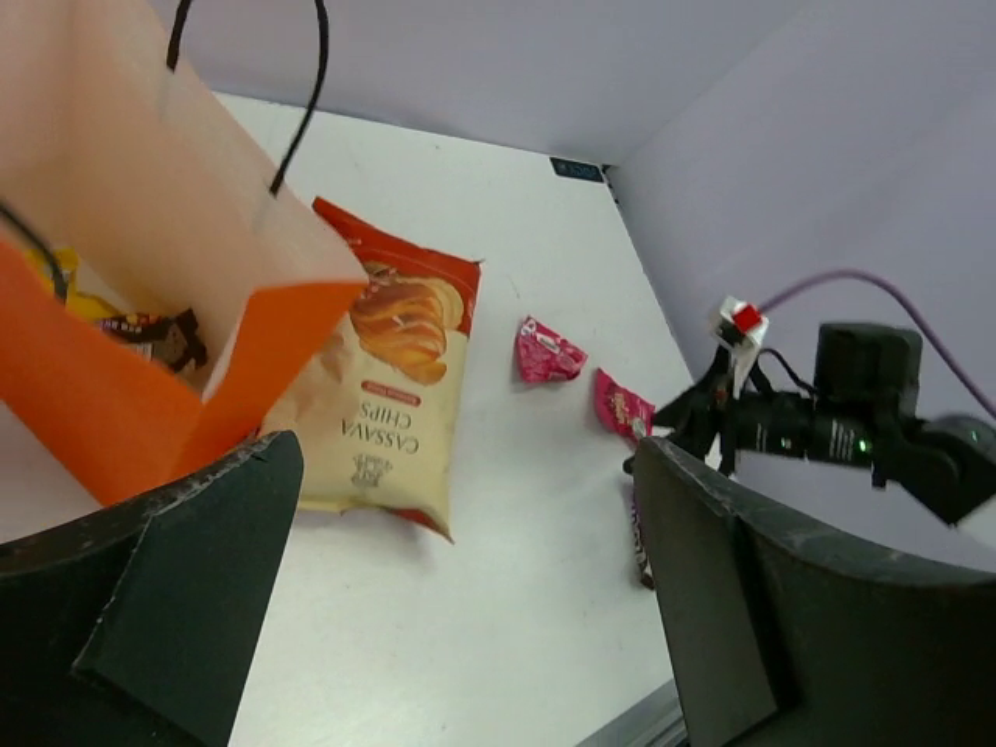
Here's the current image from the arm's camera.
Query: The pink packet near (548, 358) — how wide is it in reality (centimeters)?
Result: Approximately 8 centimeters.
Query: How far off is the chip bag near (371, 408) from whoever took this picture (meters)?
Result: Estimated at 0.47 meters.
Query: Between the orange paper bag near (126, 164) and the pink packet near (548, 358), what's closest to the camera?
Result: Closer: the orange paper bag
